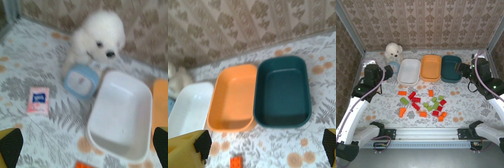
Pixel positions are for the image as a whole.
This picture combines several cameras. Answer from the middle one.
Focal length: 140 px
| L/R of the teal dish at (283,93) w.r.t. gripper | Right. |
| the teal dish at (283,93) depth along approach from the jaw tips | 34.6 cm. |
